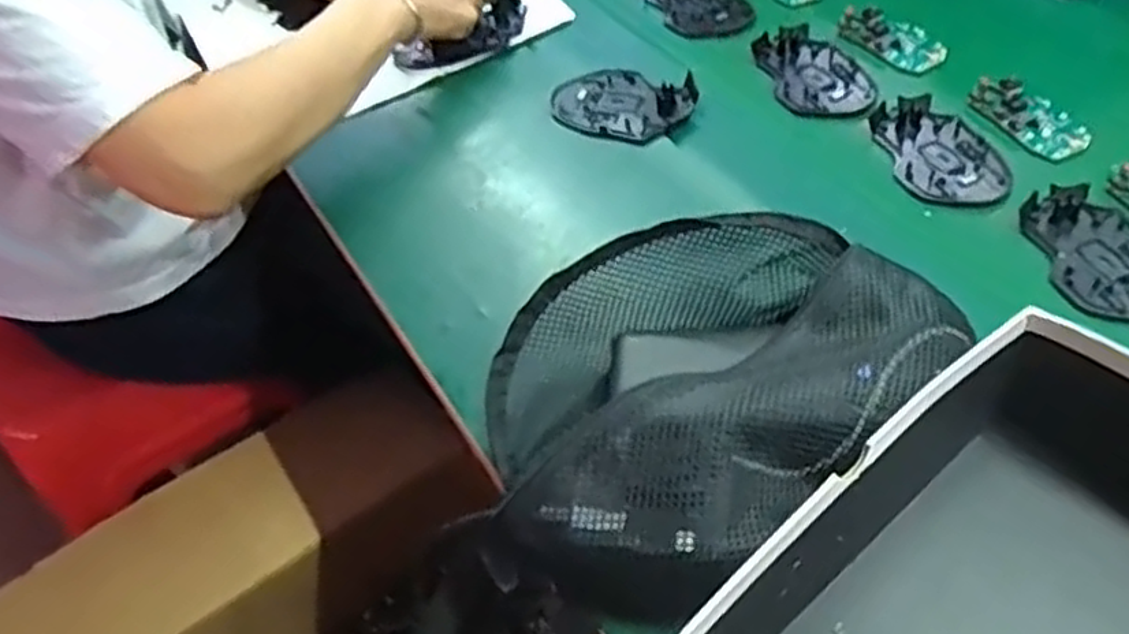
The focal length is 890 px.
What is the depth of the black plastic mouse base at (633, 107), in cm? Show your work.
Endpoints: (549, 103), (696, 108)
Real size ≈ 11.4 cm
Apparent size = √((696 − 549)² + (108 − 103)²) = 147 px
Distance = focal length × real size ÷ apparent size = 890 × 11.4 ÷ 147 = 69.0 cm
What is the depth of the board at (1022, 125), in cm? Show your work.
Endpoints: (977, 80), (1081, 153)
Real size ≈ 9.2 cm
Apparent size = √((1081 − 977)² + (153 − 80)²) = 127 px
Distance = focal length × real size ÷ apparent size = 890 × 9.2 ÷ 127 = 64.5 cm
